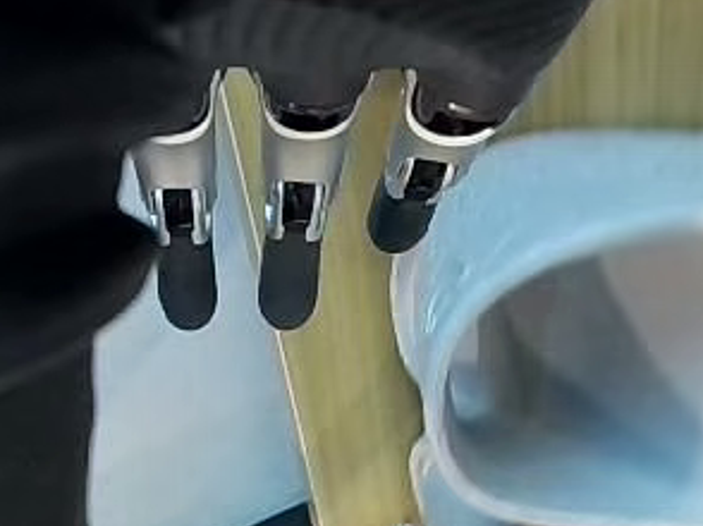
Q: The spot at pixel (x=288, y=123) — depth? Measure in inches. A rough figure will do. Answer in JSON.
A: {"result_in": 5}
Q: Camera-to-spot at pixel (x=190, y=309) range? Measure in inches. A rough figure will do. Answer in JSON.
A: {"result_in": 6}
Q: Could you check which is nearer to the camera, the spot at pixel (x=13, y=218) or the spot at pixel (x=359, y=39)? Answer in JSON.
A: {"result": "spot at pixel (x=13, y=218)"}
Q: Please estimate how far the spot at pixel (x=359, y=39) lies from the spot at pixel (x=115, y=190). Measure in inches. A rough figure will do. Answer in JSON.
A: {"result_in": 1}
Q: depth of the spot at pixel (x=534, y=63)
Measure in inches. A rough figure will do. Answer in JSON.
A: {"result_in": 3}
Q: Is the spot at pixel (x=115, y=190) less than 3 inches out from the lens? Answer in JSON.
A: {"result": true}
